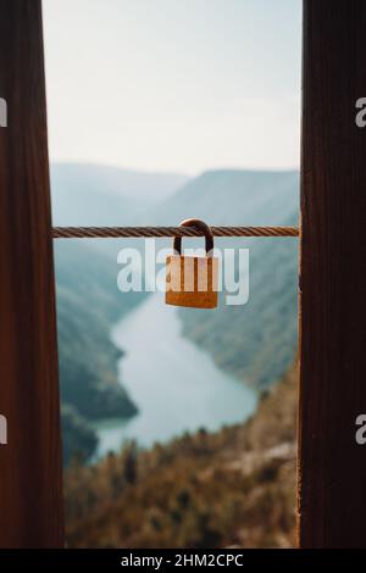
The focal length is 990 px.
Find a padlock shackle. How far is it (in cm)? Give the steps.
Position in the image: (199, 227)
Edge pixels: (175, 238), (211, 232)
Span in the image = √((211 − 175)² + (238 − 232)²) = 36 px
Actual span ≈ 2.8 cm
Depth = focal length × actual span / span in the image = 990 × 2.8 / 36 = 77.0 cm
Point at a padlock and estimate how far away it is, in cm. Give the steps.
Position in the image: (192, 273)
Edge pixels: (190, 306), (195, 220)
Span in the image = √((195 − 190)² + (306 − 220)²) = 86 px
Actual span ≈ 6.6 cm
Depth = focal length × actual span / span in the image = 990 × 6.6 / 86 = 76.0 cm
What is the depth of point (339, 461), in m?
0.734
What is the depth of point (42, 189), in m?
0.727
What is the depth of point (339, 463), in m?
0.734
